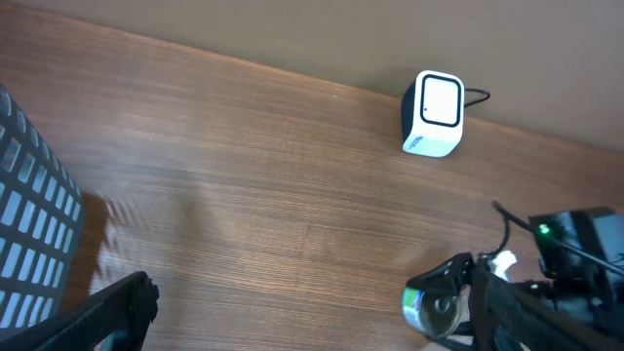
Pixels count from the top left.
Input: In which direction and by how much should the end effector translate sideways to align with the can at x=432, y=310? Roughly is fine. Write numbers in words.
Output: right by fifteen centimetres
Input: In the gripper's own coordinates, how far up or down is the can at x=432, y=310 from its approach axis? Roughly is fine. Write numbers in words.
Output: down by twenty-four centimetres
Input: How much more forward travel do the fingers need to be level with the can at x=432, y=310? Roughly is fine. Write numbers in words.
Output: twenty centimetres
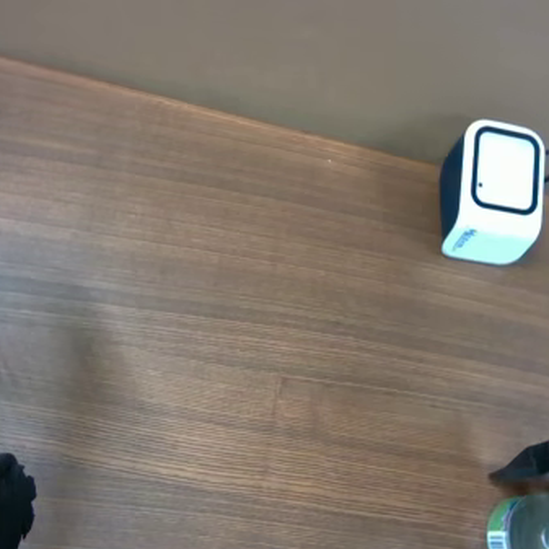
Input: In which direction and by how much should the end effector translate sideways to align with the can at x=525, y=544? Roughly is fine. Write numbers in words.
Output: right by eighteen centimetres
Input: In the gripper's own coordinates, how far up or down is the can at x=525, y=544 from its approach axis? Roughly is fine. Write numbers in words.
Output: down by twenty-seven centimetres
Input: How much more forward travel do the fingers need to be level with the can at x=525, y=544? Roughly is fine. Write numbers in words.
Output: twenty centimetres
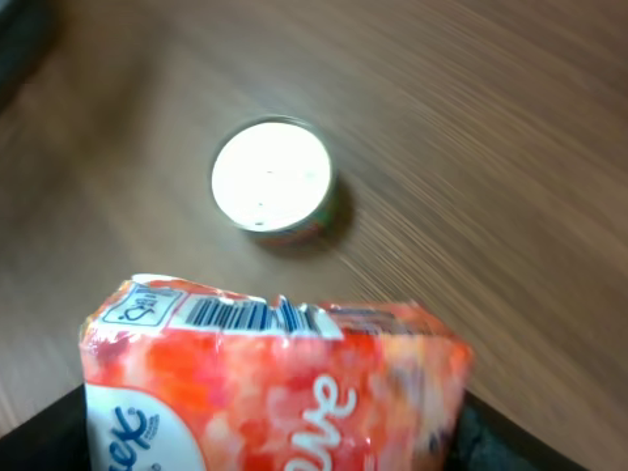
Input: How much more forward travel do the fingers need to be level with the can at x=274, y=175? Roughly is fine. Write numbers in words.
Output: seventeen centimetres
